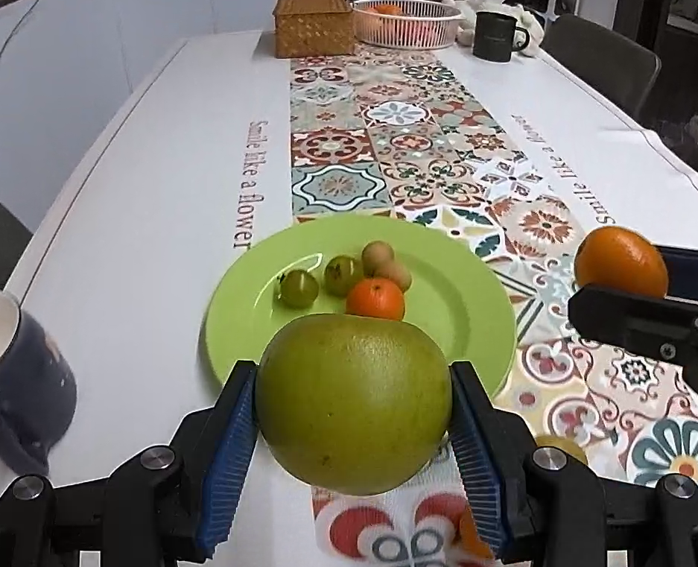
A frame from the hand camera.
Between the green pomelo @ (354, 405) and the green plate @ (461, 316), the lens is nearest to the green pomelo.
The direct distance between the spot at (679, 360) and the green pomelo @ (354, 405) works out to 88 millimeters.
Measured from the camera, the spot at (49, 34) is 1019 millimeters away.
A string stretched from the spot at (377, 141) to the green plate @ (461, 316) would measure 295 millimeters.
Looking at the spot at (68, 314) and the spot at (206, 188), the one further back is the spot at (206, 188).
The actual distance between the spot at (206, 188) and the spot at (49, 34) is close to 1135 millimeters.
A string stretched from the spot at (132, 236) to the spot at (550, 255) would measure 397 millimeters.
